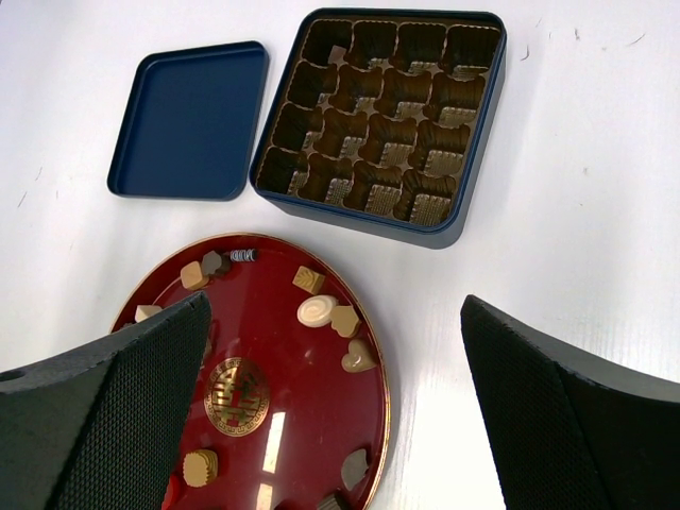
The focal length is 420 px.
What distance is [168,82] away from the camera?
509 millimetres

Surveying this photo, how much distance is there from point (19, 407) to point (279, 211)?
1.182ft

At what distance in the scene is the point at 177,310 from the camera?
12.4 centimetres

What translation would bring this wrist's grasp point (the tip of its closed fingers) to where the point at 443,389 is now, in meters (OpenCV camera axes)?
(0.084, 0.090, 0.182)

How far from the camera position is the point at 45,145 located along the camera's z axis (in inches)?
22.14

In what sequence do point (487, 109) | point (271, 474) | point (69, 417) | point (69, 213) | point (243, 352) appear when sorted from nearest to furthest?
point (69, 417) < point (487, 109) < point (271, 474) < point (243, 352) < point (69, 213)

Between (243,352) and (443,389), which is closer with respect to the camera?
(443,389)

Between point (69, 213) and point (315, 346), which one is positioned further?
point (69, 213)

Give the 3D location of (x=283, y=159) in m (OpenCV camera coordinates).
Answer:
(-0.054, -0.088, 0.387)

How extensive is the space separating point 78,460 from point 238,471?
1.098ft

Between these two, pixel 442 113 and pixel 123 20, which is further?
pixel 123 20

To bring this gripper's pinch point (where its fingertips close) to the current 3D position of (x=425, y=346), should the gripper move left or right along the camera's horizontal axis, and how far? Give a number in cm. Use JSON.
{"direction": "right", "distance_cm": 7.2}

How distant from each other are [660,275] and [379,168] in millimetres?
227

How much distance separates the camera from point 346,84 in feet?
1.272

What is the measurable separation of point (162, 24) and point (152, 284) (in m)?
0.351

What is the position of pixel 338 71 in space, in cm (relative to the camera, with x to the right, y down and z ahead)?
(-0.3, -16.5, 37.5)

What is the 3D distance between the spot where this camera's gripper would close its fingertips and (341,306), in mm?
209

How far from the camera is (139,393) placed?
0.098m

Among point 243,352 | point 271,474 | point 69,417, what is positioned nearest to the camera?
point 69,417

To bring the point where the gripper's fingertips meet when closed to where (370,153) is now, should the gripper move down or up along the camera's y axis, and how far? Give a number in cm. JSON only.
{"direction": "up", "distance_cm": 10.9}

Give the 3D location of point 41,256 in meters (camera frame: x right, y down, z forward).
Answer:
(-0.377, 0.003, 0.517)

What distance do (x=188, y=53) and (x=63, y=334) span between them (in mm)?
364

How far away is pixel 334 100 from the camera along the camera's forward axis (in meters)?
0.384

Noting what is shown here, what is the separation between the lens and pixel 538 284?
1.065 ft

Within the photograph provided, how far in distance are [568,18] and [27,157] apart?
0.673 meters

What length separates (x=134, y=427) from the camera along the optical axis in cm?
9.6

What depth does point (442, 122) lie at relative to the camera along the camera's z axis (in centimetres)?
37.5
